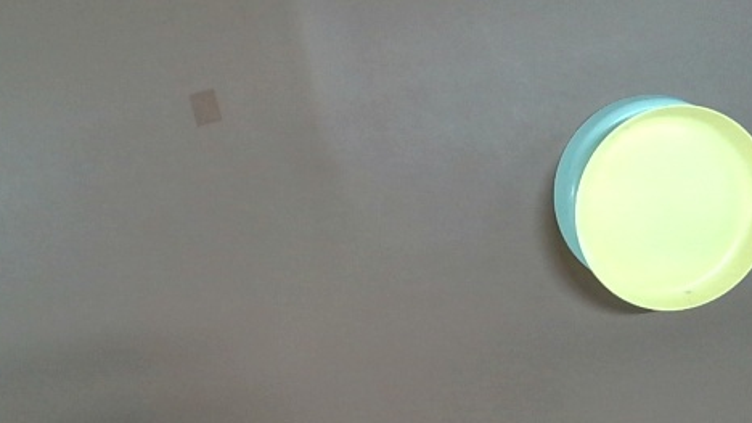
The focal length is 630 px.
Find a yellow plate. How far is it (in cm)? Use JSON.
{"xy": [675, 187], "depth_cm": 57.2}
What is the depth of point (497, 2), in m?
0.57
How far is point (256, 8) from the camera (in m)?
0.56
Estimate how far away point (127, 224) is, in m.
0.58
